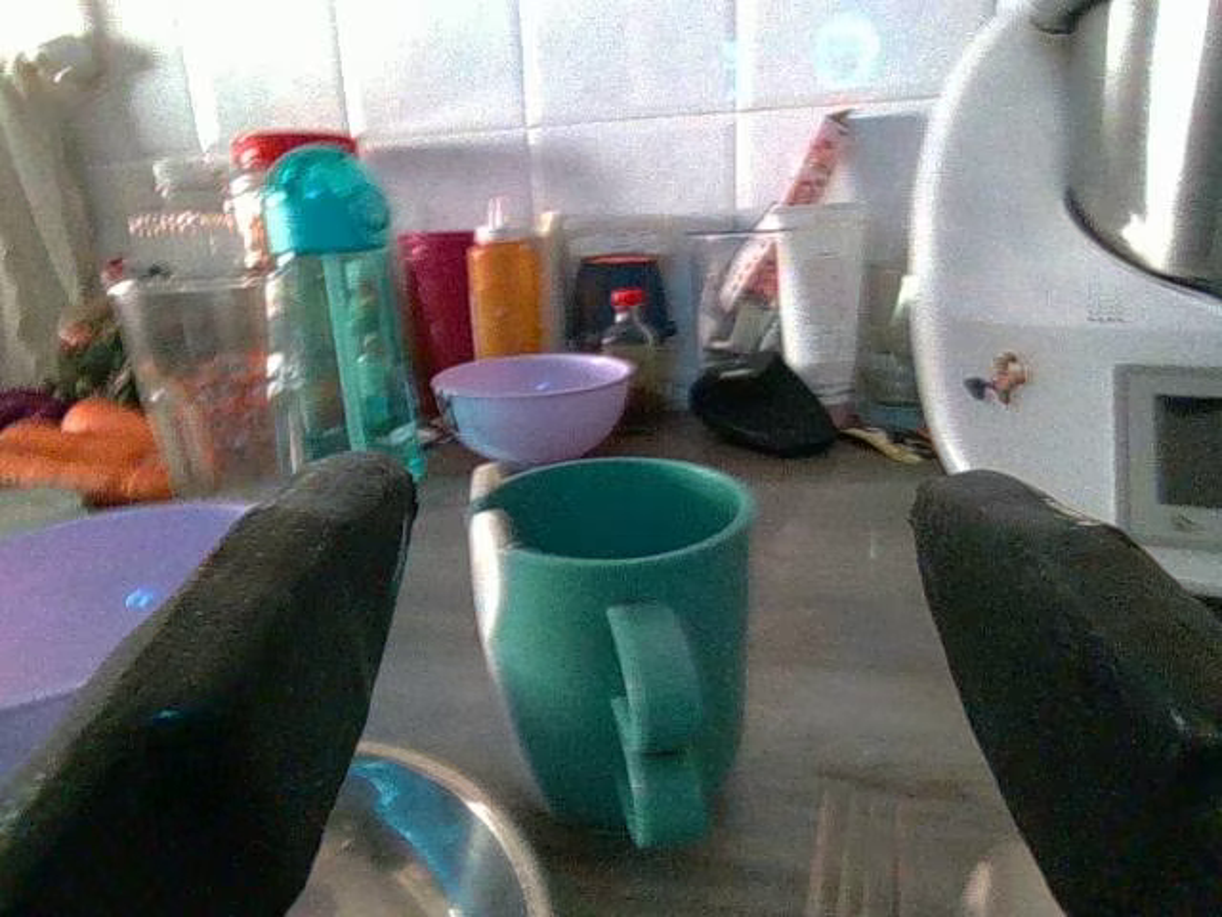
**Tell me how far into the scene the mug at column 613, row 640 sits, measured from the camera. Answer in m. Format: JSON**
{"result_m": 0.187}

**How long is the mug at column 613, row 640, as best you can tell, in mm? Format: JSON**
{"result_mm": 111}

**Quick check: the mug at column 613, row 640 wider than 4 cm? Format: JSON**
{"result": true}

